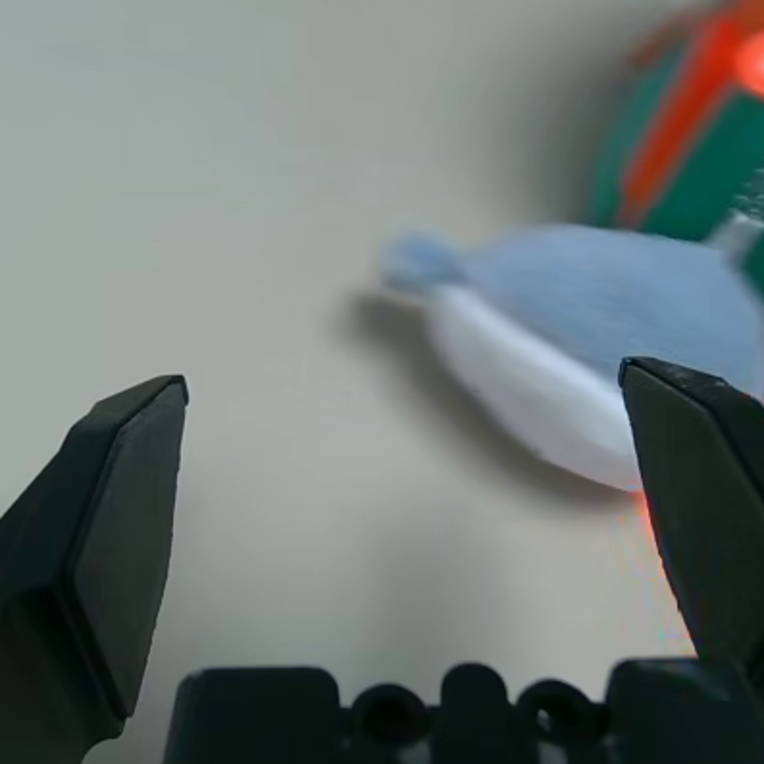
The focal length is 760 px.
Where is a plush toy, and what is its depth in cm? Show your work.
Position in the image: (535, 314)
Opposite edges: (583, 228), (583, 474)
Span in the image = 474 − 228 = 246 px
Physical span ≈ 6.4 cm
Distance from the camera = focal length × physical span / span in the image = 760 × 6.4 / 246 = 19.8 cm
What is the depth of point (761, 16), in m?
0.20
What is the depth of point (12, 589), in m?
0.07
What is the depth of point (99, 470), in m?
0.09
